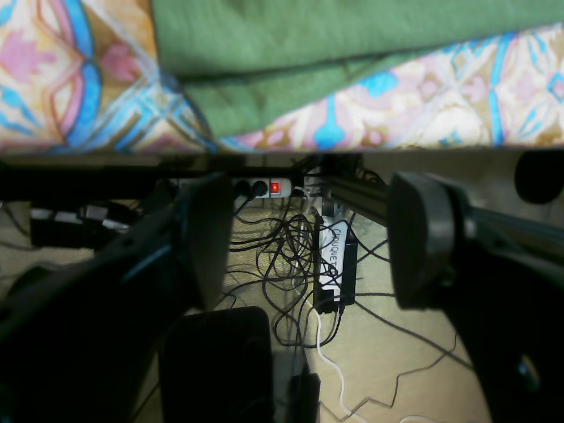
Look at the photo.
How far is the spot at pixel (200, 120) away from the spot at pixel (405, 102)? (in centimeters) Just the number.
8
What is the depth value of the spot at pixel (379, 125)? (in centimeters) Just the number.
13
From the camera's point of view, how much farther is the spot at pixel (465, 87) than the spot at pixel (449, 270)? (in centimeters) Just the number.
6
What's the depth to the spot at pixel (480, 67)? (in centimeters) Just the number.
14
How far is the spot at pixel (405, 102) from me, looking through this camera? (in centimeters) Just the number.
13
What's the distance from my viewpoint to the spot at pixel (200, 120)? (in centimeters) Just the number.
12
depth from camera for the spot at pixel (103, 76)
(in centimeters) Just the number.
11
